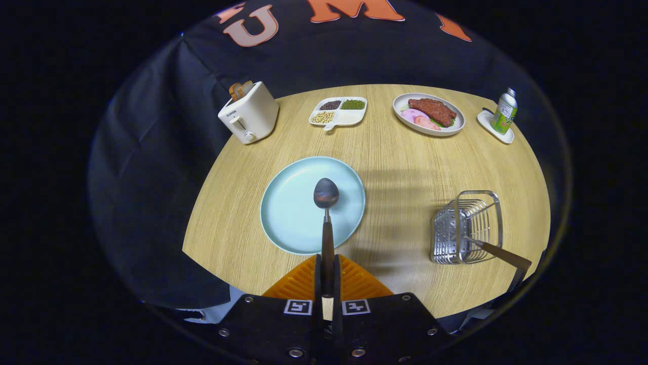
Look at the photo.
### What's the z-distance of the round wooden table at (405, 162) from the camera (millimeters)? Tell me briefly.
The round wooden table at (405, 162) sits about 312 millimeters away.

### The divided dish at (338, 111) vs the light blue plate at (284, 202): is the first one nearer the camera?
No.

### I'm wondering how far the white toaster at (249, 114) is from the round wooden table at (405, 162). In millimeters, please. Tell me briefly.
About 446 millimeters apart.

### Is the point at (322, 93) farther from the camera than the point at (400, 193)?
Yes.

